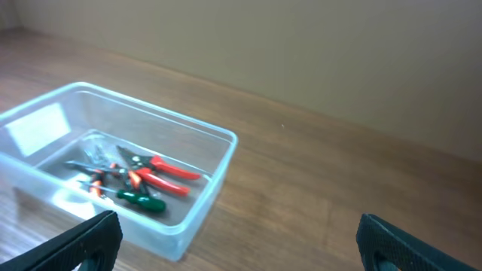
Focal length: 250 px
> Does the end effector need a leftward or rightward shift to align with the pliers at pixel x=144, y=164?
left
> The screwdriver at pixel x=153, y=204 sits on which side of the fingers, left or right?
left
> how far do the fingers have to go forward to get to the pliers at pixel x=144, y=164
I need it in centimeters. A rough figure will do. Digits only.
28
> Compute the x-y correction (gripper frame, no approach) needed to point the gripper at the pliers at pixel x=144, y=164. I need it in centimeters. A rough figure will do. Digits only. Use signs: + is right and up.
-16, -15
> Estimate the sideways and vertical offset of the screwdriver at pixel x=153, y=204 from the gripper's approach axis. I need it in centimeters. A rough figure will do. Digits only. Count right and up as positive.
-12, -17
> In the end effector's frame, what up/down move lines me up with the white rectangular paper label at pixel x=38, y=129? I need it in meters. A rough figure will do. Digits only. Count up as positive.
-0.08
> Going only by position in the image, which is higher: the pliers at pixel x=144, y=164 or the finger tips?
the pliers at pixel x=144, y=164
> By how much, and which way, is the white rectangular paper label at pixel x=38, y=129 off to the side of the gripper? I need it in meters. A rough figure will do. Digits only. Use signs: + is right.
-0.32
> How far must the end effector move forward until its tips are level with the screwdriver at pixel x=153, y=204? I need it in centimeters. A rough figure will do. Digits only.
20
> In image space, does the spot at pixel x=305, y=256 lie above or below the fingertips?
below
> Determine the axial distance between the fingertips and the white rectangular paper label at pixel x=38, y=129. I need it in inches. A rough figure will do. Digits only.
11
